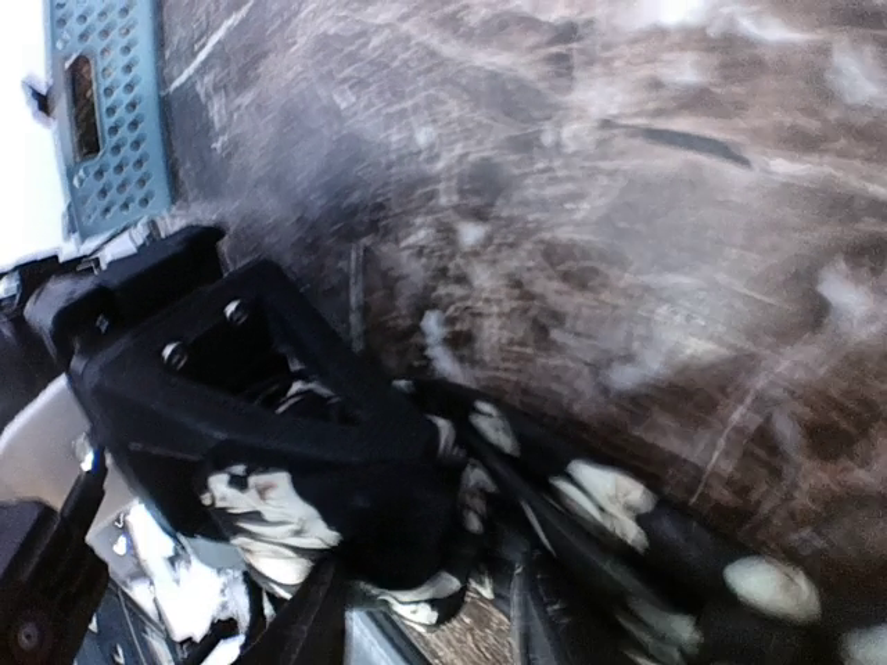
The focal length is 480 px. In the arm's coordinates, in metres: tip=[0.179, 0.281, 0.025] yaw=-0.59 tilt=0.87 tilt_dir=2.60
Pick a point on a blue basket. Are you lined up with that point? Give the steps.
Blue basket: at (103, 40)
Where the gripper would land if it went straight down: (432, 574)
Offset right in the image: about -0.335 m
Offset up in the image: about 0.164 m
Image right, in the arm's axes = (cos(yaw), sin(yaw)) = (cos(-0.59), sin(-0.59)) = (0.831, -0.556)
Image up, in the arm's axes = (-sin(yaw), cos(yaw)) = (0.556, 0.831)
Move = offset right * image right + offset up * image up = -0.335 * (0.831, -0.556) + 0.164 * (0.556, 0.831) = (-0.187, 0.323) m
Goal = tip + move = (0.179, 0.281) + (-0.187, 0.323) = (-0.008, 0.604) m
Distance to move = sqrt((-0.187)^2 + 0.323^2) = 0.373 m
Lined up (within 0.02 m)? 0.373 >= 0.02, so no
